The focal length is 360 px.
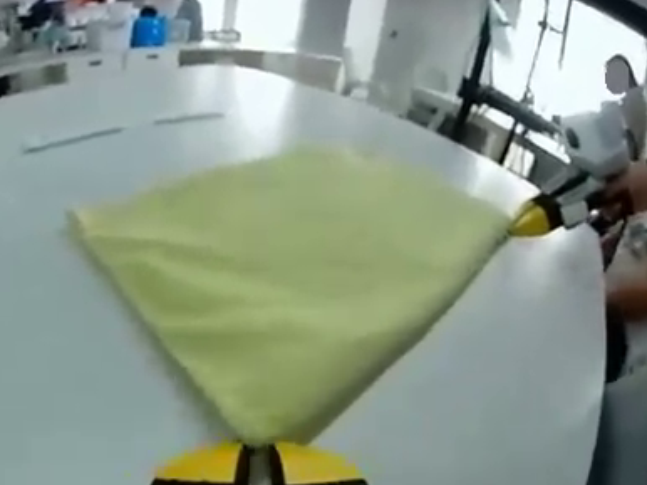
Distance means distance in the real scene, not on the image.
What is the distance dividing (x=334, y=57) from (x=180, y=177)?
3.365 meters

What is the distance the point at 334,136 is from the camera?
1.618 feet

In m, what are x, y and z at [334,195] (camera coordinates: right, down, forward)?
(0.010, -0.042, 0.316)

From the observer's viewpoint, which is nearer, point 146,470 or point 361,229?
point 146,470

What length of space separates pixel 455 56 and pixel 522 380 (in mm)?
4620

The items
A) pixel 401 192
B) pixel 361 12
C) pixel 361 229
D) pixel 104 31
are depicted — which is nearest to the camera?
pixel 361 229

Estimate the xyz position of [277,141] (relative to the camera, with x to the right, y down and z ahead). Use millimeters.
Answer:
(-53, -124, 423)

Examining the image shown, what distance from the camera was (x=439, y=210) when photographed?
35.0 cm

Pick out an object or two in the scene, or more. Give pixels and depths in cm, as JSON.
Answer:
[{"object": "yellow garment", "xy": [292, 269], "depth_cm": 21.5}]

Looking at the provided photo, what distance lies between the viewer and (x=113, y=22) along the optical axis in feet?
5.545

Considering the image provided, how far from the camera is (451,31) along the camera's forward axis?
12.080 feet

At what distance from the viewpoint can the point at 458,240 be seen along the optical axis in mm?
304

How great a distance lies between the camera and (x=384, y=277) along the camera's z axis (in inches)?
9.04

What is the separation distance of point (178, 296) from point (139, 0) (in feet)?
17.811

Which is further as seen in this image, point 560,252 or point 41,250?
point 560,252

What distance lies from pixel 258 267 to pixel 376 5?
4.581 m

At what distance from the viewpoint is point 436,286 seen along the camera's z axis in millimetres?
237

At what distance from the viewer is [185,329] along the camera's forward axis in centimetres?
15.7
